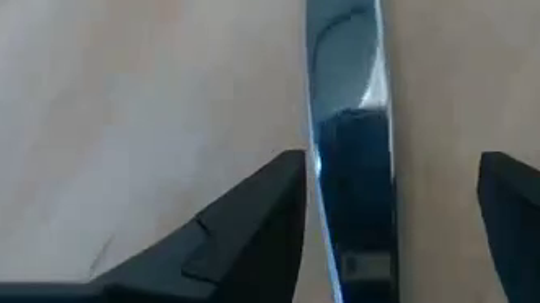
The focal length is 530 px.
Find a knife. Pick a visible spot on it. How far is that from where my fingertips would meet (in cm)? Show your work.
Where the fingertips would meet: at (390, 177), depth ≈ 11.0 cm
Knife: at (353, 137), depth ≈ 12.7 cm
Ahead = object depth − fingertip depth = 12.7 − 11.0 = 1.7 cm
Right of the fingertips ≈ -0.7 cm
Down from the fingertips ≈ -0.7 cm
Straight-line distance = √(ahead² + right² + down²) = √(1.7² + (-0.7)² + (-0.7)²) = 2.0 cm
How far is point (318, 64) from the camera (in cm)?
13.2
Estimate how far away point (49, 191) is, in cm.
14.2
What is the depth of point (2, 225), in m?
0.14
